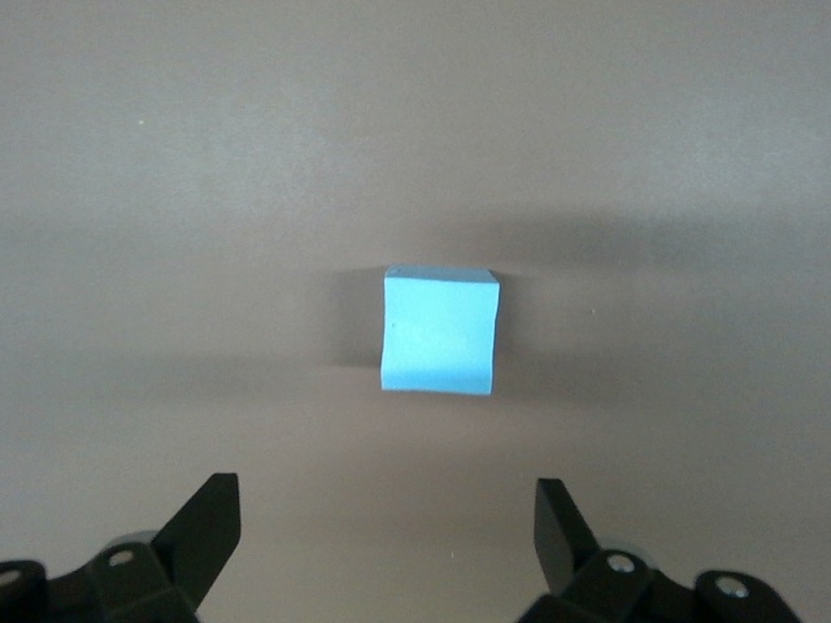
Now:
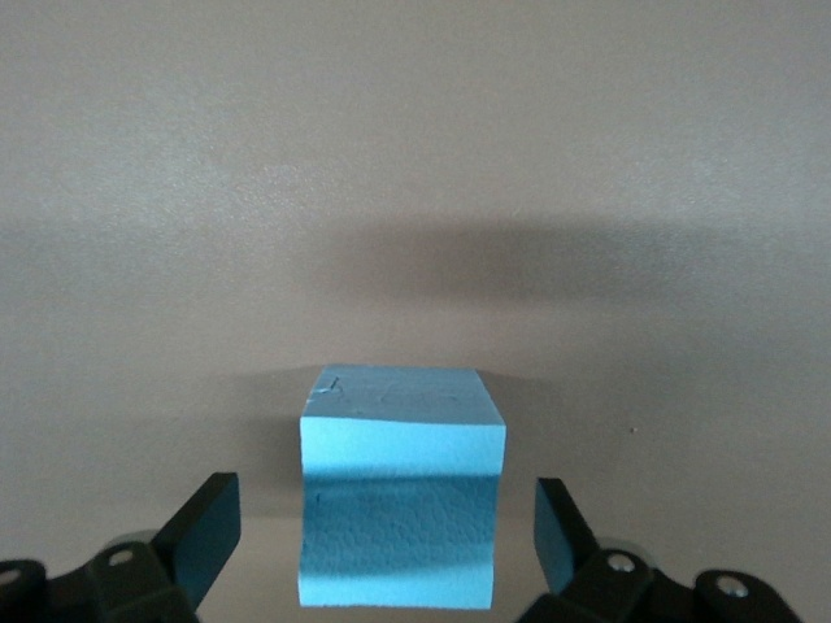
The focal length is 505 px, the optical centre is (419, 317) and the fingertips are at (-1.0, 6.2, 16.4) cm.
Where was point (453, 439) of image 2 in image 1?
[469, 292]
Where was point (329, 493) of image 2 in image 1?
[399, 323]
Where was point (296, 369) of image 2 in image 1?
[373, 268]
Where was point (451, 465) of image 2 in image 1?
[467, 307]
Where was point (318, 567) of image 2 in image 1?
[392, 364]
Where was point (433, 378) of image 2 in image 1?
[459, 271]
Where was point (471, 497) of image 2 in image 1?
[479, 326]
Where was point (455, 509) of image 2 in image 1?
[469, 331]
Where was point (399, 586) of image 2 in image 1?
[437, 377]
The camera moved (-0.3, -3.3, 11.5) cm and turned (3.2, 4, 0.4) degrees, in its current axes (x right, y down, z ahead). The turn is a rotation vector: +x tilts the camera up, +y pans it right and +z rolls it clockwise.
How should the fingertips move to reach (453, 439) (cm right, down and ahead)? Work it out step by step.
Match in image 1: (469, 292)
Lens distortion: small
Without the rotation = (469, 292) rotated by (-3.2, -4, -0.4) degrees = (433, 320)
Shift in y = 320 - 439 = -119 px
Pixels from centre = 320 - 317 = 3 px
Depth = (focal length * move down - pixels from centre * move ahead) / shift = (505 * (-3.3) - 3 * 11.5) / (-119) = (-1666.5 - 34.5) / (-119) = -1701 / (-119) = 14.3 cm
Right of the camera = (x - centre x) * depth / focal length = (453 - 419) * 14.3 / 505 = 1.0 cm
Down from the camera = (y - centre y) * depth / focal length = (439 - 317) * 14.3 / 505 = 3.5 cm
Offset = (right, down, depth) - fingertips = (1.0, 3.5, 14.3) - (-1.0, 6.2, 16.4) = (2.0, -2.7, -2.1) cm
Between the fingers? no
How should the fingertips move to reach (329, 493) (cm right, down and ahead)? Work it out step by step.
Match in image 1: (399, 323)
Lens distortion: small
Without the rotation = (399, 323) rotated by (-3.2, -4, -0.4) degrees = (364, 352)
Shift in y = 352 - 493 = -141 px
Pixels from centre = 352 - 317 = 35 px
Depth = (focal length * move down - pixels from centre * move ahead) / shift = (505 * (-3.3) - 35 * 11.5) / (-141) = (-1666.5 - 402.5) / (-141) = -2069 / (-141) = 14.7 cm
Right of the camera = (x - centre x) * depth / focal length = (329 - 419) * 14.7 / 505 = -2.6 cm
Down from the camera = (y - centre y) * depth / focal length = (493 - 317) * 14.7 / 505 = 5.1 cm
Offset = (right, down, depth) - fingertips = (-2.6, 5.1, 14.7) - (-1.0, 6.2, 16.4) = (-1.6, -1.1, -1.7) cm
Between the fingers? maybe
